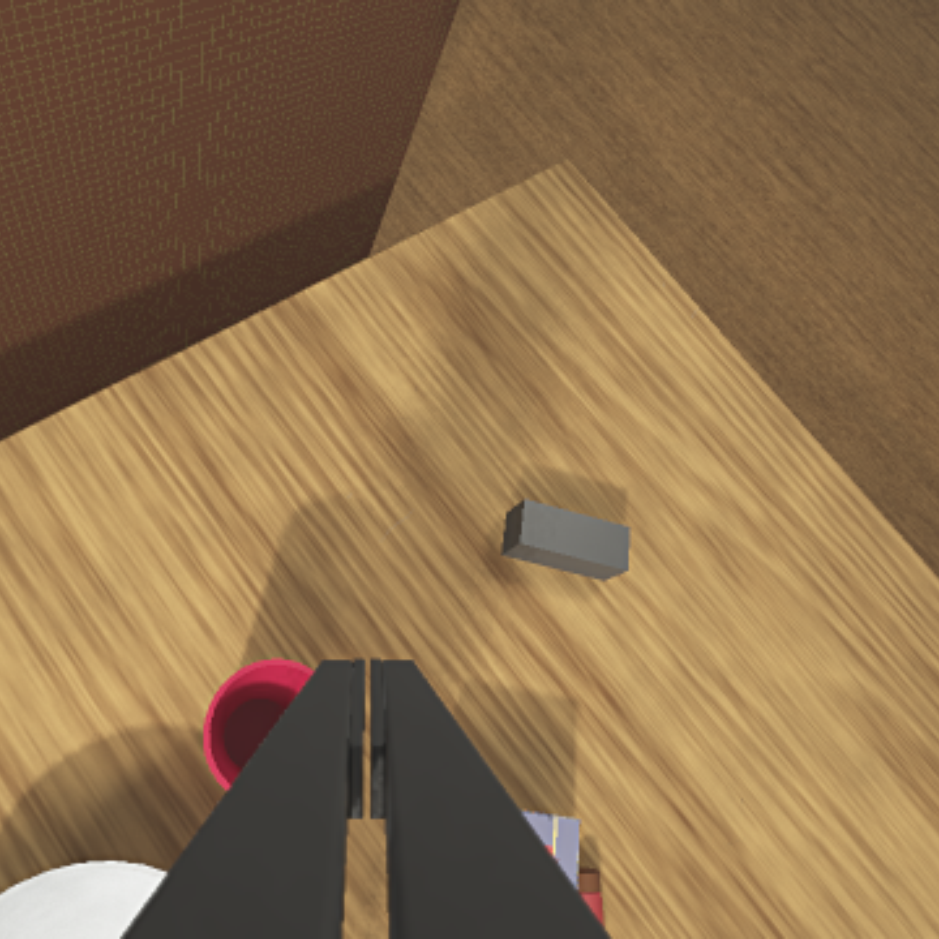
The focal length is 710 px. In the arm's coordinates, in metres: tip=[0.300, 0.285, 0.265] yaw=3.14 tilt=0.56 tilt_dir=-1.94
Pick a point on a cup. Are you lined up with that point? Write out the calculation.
Cup: at (249, 713)
Spot straight below the gripper: (246, 733)
Error right in the picture ≈ 0.001 m
Error up in the picture ≈ 0.011 m
Picture right, in the arm's axes = (cos(yaw), sin(yaw)) = (cos(3.14), sin(3.14)) = (-1.000, 0.002)
Picture up, in the arm's axes = (-sin(yaw), cos(yaw)) = (-0.002, -1.000)
Move = error right × picture right + error up × picture up = 0.001 × (-1.000, 0.002) + 0.011 × (-0.002, -1.000) = (-0.001, -0.011) m
Goal = tip + move = (0.300, 0.285) + (-0.001, -0.011) = (0.299, 0.274) m
Length of the move = √((-0.001)² + (-0.011)²) = 0.011 m
Lined up (within 0.02 m)? 0.011 < 0.02, so yes
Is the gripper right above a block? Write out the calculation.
Block: at (567, 541)
Spot straight below the gripper: (246, 733)
Error right in the picture ≈ 0.214 m
Error up in the picture ≈ 0.126 m
Picture right, in the arm's axes = (cos(yaw), sin(yaw)) = (cos(3.14), sin(3.14)) = (-1.000, 0.002)
Picture up, in the arm's axes = (-sin(yaw), cos(yaw)) = (-0.002, -1.000)
Move = error right × picture right + error up × picture up = 0.214 × (-1.000, 0.002) + 0.126 × (-0.002, -1.000) = (-0.214, -0.126) m
Goal = tip + move = (0.300, 0.285) + (-0.214, -0.126) = (0.086, 0.159) m
Length of the move = √((-0.214)² + (-0.126)²) = 0.248 m
Lined up (within 0.02 m)? 0.248 ≥ 0.02, so no
